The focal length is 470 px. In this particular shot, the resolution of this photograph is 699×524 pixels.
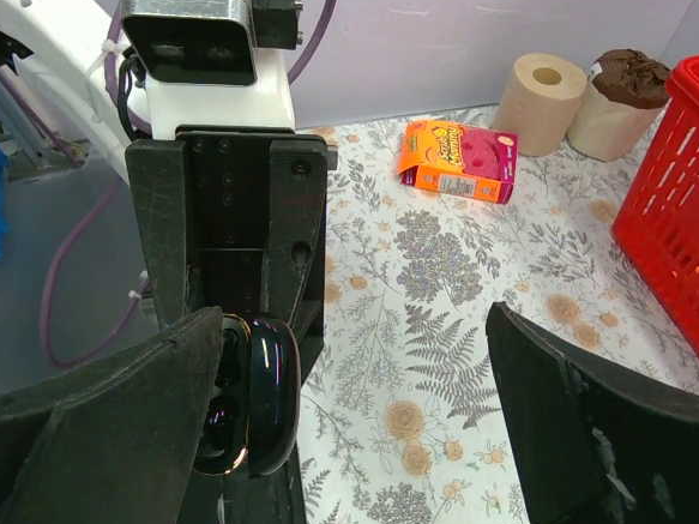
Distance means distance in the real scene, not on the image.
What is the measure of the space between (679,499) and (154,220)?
0.570ft

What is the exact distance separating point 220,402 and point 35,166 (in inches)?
28.43

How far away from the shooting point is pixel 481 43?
736 mm

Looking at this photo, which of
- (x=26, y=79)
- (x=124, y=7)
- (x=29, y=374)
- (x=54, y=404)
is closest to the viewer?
(x=54, y=404)

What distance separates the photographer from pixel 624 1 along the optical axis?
71.8 cm

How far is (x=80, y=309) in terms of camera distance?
1.871 feet

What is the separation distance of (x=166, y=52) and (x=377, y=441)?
1.368 feet

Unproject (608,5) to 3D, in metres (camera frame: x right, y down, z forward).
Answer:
(0.407, -0.403, 0.719)

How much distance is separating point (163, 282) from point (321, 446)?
1.159 ft

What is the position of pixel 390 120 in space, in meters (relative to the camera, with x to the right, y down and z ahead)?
(0.066, -0.228, 0.756)

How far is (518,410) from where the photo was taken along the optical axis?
0.119m

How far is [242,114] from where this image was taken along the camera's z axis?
0.195 meters

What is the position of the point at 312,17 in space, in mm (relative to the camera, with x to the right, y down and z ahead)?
(-52, -342, 652)

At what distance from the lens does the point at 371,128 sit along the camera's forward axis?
2.444ft

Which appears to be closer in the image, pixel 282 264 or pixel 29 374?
pixel 282 264

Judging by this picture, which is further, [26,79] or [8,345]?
[8,345]

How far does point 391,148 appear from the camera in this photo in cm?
72.0

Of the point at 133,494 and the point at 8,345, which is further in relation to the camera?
the point at 8,345

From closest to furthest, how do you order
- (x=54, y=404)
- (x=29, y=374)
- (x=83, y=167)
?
(x=54, y=404) < (x=29, y=374) < (x=83, y=167)

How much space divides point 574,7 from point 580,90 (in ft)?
0.599

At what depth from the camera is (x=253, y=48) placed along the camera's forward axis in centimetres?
17.2

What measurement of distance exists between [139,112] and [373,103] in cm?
54.2

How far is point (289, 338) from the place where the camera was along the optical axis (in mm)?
157
